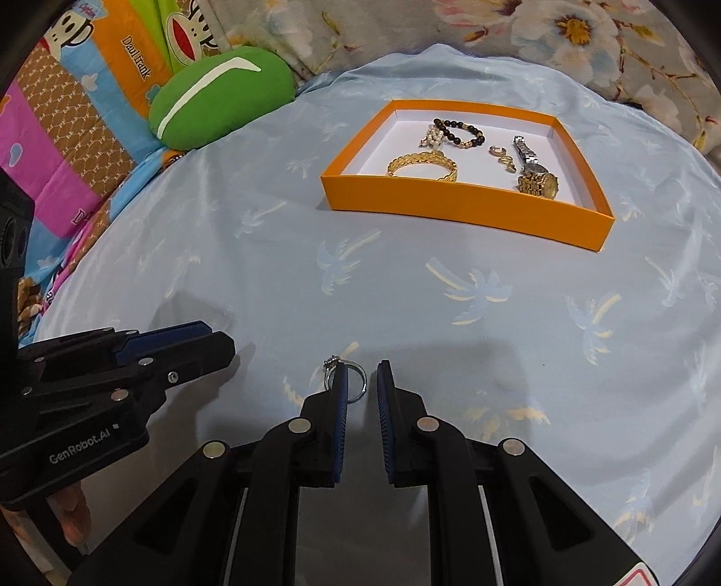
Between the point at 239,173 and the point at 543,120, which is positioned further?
the point at 239,173

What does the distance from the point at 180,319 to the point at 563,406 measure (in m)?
0.245

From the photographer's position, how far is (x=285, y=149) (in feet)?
1.025

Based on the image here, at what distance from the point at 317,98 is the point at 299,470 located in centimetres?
53.2

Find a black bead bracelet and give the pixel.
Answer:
(460, 131)

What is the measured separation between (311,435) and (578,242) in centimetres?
19.1

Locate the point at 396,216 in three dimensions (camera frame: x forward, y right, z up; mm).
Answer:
(189, 24, 61)

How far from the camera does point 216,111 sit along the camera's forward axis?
42.4 cm

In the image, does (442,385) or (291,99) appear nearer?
(442,385)

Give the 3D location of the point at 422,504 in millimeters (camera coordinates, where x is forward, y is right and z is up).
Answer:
(91, 24, -82)

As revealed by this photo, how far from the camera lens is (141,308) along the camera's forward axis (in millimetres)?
198

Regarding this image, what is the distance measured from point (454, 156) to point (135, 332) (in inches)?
11.23

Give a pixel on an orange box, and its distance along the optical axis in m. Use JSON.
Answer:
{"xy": [464, 205], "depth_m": 0.163}

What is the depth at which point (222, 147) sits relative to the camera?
1.321ft

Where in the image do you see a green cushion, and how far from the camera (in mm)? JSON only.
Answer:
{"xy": [221, 99], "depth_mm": 418}

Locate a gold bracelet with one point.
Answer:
[424,165]

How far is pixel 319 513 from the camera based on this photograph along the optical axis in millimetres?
95

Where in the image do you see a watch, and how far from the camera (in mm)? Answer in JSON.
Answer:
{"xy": [534, 169], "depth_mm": 188}

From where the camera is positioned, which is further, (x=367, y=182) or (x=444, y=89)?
(x=444, y=89)

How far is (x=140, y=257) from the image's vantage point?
0.250m

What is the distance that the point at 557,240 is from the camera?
15.1 centimetres

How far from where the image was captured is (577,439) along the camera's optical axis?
0.289ft

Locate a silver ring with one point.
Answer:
(358,377)
